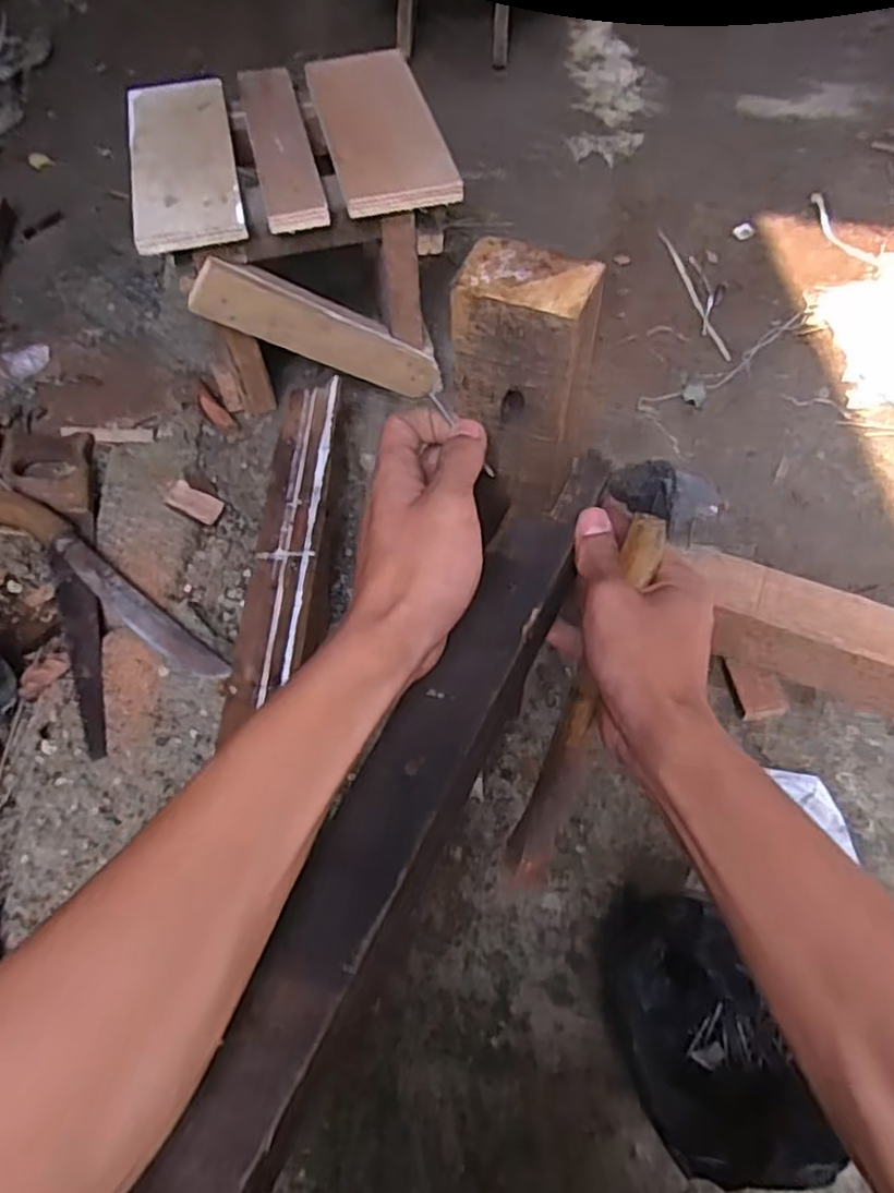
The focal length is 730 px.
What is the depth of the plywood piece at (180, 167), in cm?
74.2
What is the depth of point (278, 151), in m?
0.743
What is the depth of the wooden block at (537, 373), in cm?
35.7
